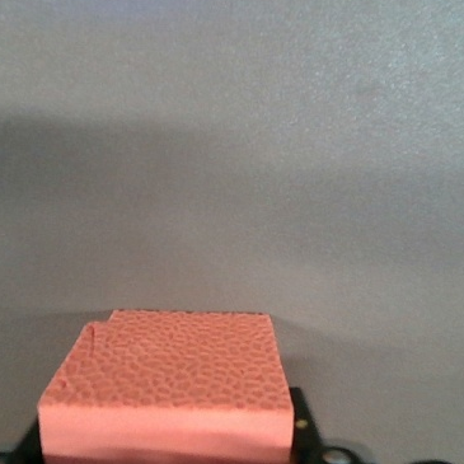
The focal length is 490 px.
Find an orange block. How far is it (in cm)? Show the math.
Pixel: (167, 409)
Edge pixels: (40, 420), (291, 420)
Size in the image = 291 − 40 = 251 px
Actual size ≈ 5.7 cm
Depth = focal length × actual size ÷ size in the image = 490 × 5.7 ÷ 251 = 11.1 cm
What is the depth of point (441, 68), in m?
0.15
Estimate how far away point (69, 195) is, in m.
0.16
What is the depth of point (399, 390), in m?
0.17
